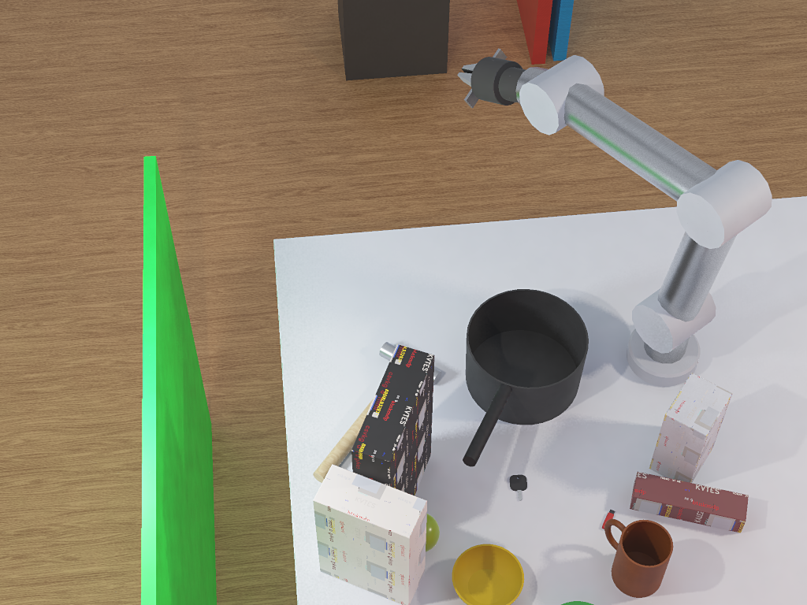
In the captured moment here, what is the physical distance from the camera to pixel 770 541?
216.2 centimetres

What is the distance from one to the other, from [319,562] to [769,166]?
1892mm

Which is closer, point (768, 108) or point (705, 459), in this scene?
point (705, 459)

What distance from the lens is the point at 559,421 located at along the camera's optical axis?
2.291 metres

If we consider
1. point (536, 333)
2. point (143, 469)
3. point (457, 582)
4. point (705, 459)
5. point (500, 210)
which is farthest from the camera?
point (500, 210)

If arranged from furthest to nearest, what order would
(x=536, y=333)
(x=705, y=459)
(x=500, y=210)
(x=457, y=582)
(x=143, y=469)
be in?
(x=500, y=210), (x=536, y=333), (x=705, y=459), (x=457, y=582), (x=143, y=469)

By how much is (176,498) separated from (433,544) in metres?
0.423

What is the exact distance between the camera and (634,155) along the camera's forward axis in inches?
81.70

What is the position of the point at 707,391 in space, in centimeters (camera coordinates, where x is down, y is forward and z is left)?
(13.8, 212.9, -47.0)

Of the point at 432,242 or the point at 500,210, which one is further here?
the point at 500,210

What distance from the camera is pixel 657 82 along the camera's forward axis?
366.4cm

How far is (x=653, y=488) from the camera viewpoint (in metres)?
2.171

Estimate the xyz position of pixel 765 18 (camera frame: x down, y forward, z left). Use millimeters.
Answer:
(-787, 3814, -1004)

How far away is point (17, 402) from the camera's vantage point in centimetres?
305.8

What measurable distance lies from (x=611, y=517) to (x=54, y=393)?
1432 millimetres

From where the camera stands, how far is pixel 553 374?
7.684 ft

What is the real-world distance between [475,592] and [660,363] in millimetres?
515

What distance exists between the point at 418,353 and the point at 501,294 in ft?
1.086

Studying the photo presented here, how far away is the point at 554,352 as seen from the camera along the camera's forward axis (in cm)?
236.9

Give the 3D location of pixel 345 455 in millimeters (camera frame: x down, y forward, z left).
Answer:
(249, 2234, 94)

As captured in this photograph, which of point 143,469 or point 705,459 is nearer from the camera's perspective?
point 143,469

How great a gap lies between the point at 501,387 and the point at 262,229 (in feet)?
4.278

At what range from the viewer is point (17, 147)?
3.515m
